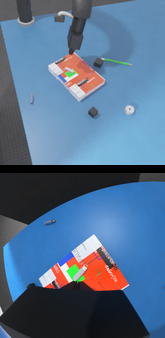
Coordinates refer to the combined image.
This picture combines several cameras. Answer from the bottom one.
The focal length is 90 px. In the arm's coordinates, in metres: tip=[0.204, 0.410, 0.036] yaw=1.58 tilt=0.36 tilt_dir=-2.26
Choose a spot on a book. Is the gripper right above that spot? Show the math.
Book: pixel (95, 272)
Where the gripper would land: (89, 275)
Error right in the picture ≈ 0.014 m
Error up in the picture ≈ 0.008 m
Picture right, in the arm's axes = (cos(yaw), sin(yaw)) = (cos(1.58), sin(1.58)) = (-0.009, 1.000)
Picture up, in the arm's axes = (-sin(yaw), cos(yaw)) = (-1.000, -0.009)
Move = error right × picture right + error up × picture up = 0.014 × (-0.009, 1.000) + 0.008 × (-1.000, -0.009) = (-0.008, 0.014) m
Target = tip + move = (0.204, 0.410) + (-0.008, 0.014) = (0.196, 0.424) m
Distance to move = √((-0.008)² + 0.014²) = 0.016 m
Lined up (within 0.02 m)? 0.016 < 0.02, so yes
